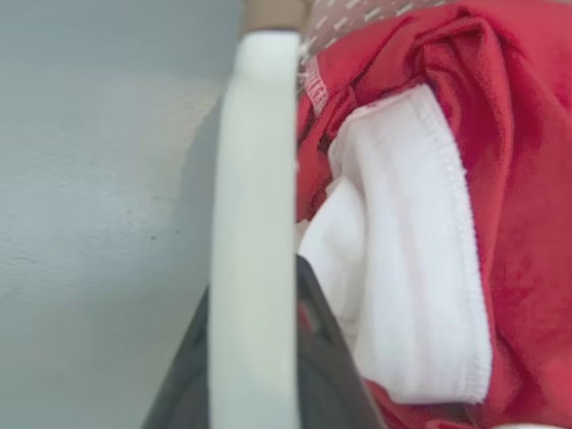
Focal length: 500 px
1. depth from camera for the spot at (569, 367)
I'd say 12.6 centimeters.
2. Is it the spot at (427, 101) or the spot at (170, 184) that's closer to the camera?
The spot at (427, 101), by the look of it.
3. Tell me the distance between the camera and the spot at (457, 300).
It's about 12.6 centimeters away.
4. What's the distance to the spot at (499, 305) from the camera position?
It's roughly 13.4 centimeters from the lens.
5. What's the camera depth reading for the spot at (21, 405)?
Depth: 20.2 centimeters.
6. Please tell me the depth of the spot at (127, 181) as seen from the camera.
Around 21.5 centimeters.
